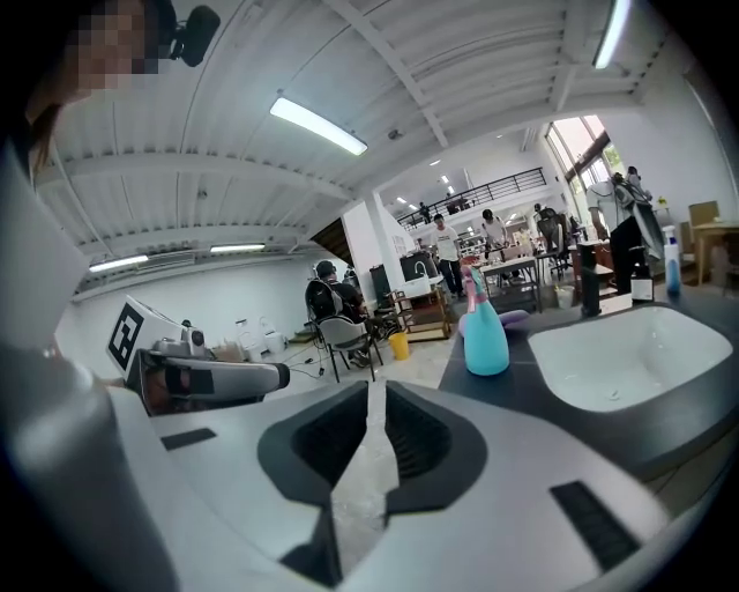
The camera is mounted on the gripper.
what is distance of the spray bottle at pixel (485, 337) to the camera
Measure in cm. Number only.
27.4
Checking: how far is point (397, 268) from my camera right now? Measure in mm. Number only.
3037
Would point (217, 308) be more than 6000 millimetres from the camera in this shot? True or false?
false
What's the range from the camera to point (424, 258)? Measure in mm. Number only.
2865
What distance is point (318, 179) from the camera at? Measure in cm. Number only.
242.9
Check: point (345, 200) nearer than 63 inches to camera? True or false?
false
